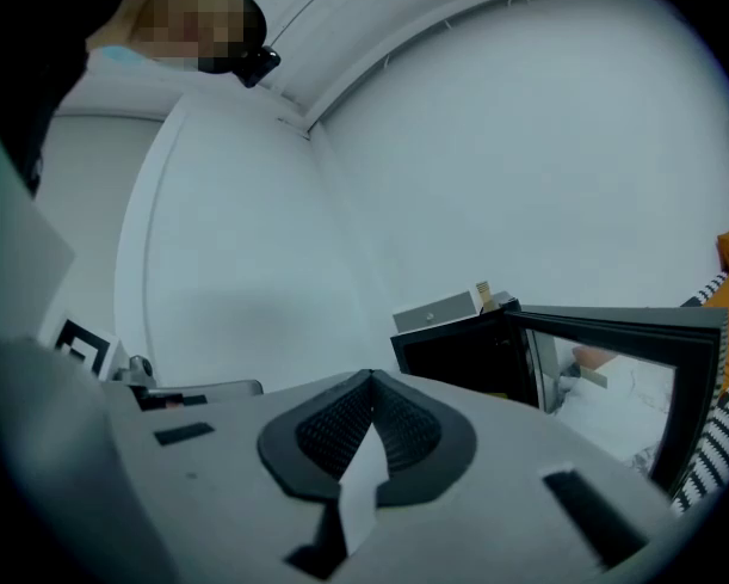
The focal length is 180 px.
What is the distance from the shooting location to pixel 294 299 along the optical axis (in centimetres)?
71.2

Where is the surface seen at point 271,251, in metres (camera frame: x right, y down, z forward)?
(-0.391, -0.168, 0.699)

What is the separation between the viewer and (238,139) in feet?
2.27

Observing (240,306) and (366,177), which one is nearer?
(240,306)

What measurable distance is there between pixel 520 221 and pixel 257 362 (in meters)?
1.10

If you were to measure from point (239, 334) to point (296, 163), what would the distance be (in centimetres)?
110.5

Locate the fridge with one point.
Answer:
(465, 358)

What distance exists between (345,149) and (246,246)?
979 mm

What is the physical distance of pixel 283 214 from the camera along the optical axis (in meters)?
0.80

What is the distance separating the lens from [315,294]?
0.80 metres

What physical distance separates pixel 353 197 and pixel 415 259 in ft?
1.86

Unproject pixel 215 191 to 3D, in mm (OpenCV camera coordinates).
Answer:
(-619, -406, 561)

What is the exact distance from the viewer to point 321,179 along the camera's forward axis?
3.738 feet

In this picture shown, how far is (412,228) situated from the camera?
83.7 centimetres

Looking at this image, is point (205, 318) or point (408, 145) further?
point (408, 145)

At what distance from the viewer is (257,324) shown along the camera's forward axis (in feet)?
1.86

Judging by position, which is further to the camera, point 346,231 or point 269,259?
point 346,231

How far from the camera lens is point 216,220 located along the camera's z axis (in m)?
0.55
